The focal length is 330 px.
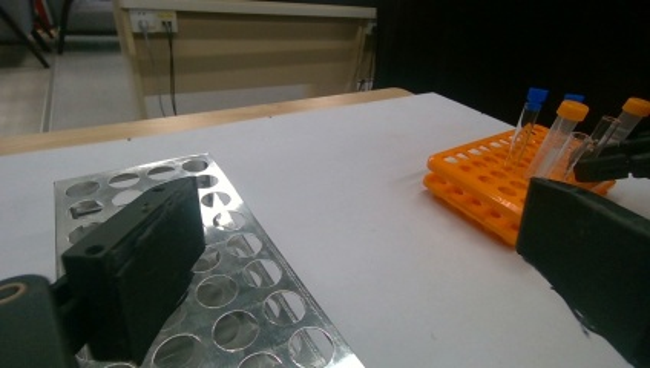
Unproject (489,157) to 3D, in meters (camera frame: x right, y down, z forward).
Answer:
(0.185, -0.030, 0.373)

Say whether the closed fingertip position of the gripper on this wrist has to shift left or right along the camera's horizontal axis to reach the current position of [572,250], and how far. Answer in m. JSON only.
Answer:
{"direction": "right", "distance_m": 0.048}

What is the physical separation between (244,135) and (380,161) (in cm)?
19.1

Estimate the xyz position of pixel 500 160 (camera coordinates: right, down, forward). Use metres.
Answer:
(0.195, -0.027, 0.368)

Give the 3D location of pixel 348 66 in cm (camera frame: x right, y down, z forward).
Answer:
(14.2, -69.8, 197.5)

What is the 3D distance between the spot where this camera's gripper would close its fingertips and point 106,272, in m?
0.07

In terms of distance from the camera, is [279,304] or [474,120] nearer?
[279,304]

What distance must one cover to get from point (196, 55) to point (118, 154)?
4.269 ft

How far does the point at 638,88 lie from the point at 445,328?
1074 millimetres

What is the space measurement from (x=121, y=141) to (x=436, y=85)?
1.39m

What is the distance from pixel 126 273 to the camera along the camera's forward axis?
6.0 cm

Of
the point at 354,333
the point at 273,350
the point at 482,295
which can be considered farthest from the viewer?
the point at 482,295

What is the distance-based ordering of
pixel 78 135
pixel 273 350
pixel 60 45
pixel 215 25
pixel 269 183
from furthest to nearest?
pixel 60 45 > pixel 215 25 > pixel 78 135 > pixel 269 183 > pixel 273 350

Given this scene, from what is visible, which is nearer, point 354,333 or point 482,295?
point 354,333

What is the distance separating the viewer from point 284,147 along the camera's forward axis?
44.3 centimetres

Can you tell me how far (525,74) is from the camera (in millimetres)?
1146

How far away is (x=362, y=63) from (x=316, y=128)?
1588mm

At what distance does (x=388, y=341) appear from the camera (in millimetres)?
225

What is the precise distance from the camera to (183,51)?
58.09 inches

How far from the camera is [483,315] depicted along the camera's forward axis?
251 mm

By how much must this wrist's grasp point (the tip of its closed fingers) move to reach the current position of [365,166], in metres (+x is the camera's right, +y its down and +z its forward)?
(0.042, -0.025, 0.315)

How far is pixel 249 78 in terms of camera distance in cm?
170.8

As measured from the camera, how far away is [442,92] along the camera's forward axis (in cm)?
148.5

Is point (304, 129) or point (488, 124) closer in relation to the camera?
point (304, 129)

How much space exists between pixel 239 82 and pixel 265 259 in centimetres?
166.2

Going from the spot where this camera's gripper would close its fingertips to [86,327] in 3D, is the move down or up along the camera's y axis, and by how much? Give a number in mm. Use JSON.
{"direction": "down", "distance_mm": 24}

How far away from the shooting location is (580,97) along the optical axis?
1.074 feet
